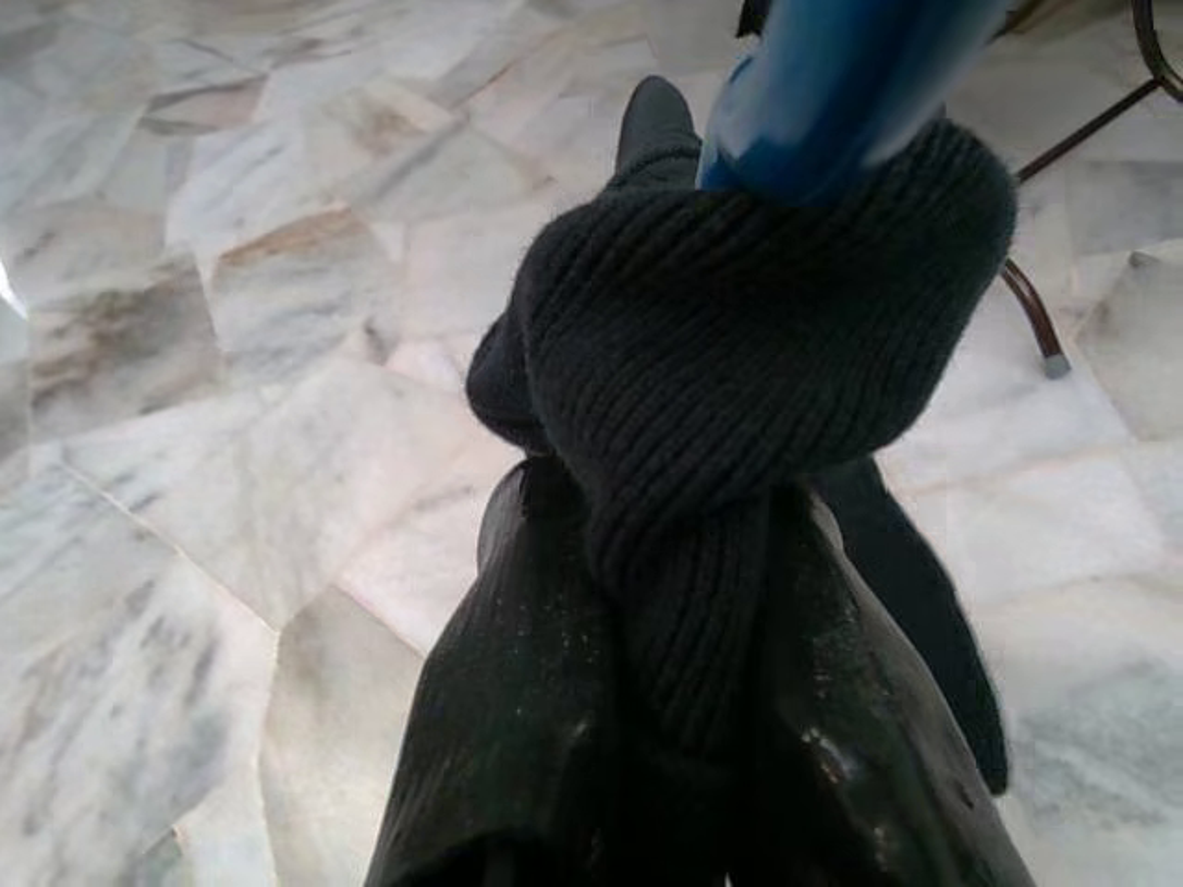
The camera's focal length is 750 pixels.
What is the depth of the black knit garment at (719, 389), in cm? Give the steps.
Physical size ~ 3.1 cm
Opposite edges: (517, 279), (847, 459)
Size in the image = sqrt((847 - 517)**2 + (459 - 279)**2) = 376 px
Depth = focal length * physical size / size in the image = 750 * 3.1 / 376 = 6.2 cm
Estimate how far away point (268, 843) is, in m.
0.74
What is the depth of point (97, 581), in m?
0.95
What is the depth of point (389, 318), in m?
1.14
